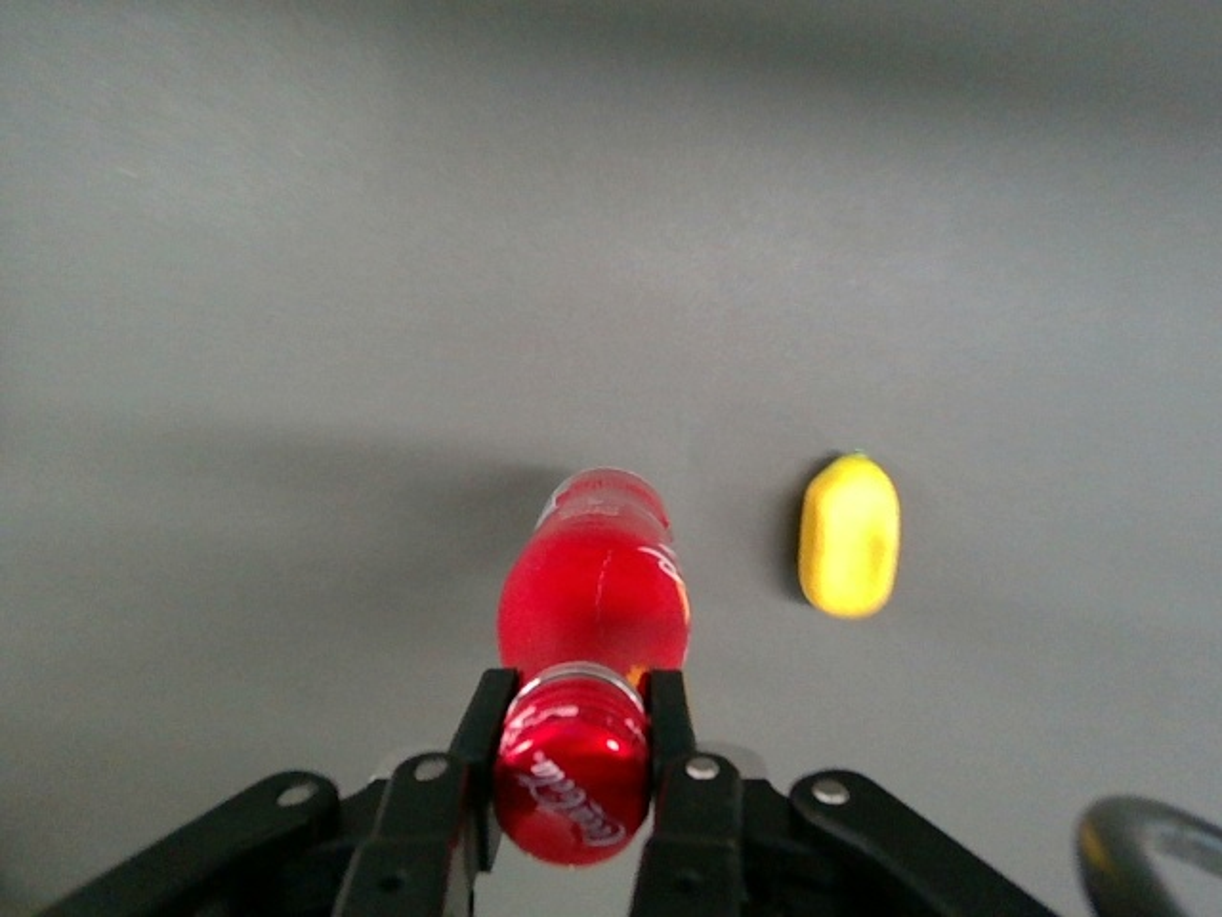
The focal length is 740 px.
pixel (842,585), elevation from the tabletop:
4.4 cm.
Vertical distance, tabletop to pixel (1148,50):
0.0 cm.
